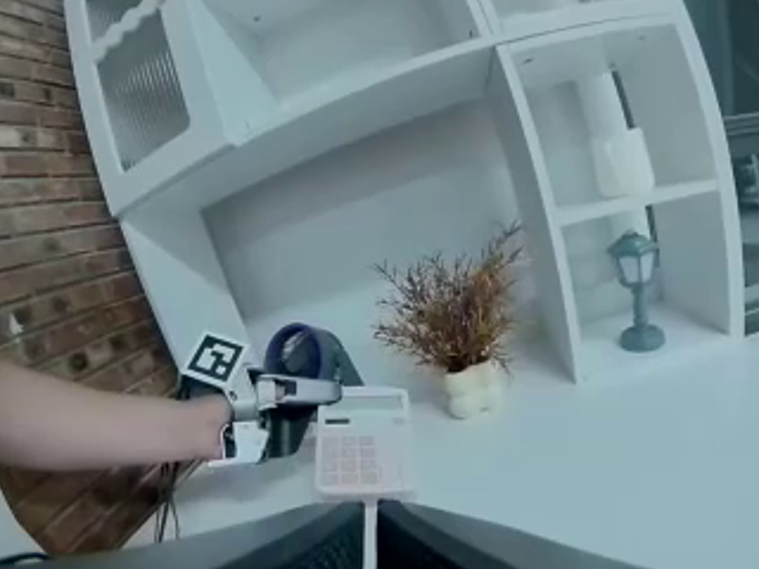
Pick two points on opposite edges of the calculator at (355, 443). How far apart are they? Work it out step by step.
Real size ≈ 11.2 cm
Edge pixels: (316, 443), (409, 443)
Size in the image = 409 - 316 = 93 px
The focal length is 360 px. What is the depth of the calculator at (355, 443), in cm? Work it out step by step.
Distance from the camera = focal length × real size / size in the image = 360 × 11.2 / 93 = 43.4 cm
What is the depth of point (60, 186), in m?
0.568
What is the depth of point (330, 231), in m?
0.812
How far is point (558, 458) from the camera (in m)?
0.383
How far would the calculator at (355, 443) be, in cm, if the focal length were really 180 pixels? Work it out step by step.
Distance from the camera = focal length × real size / size in the image = 180 × 11.2 / 93 = 21.7 cm
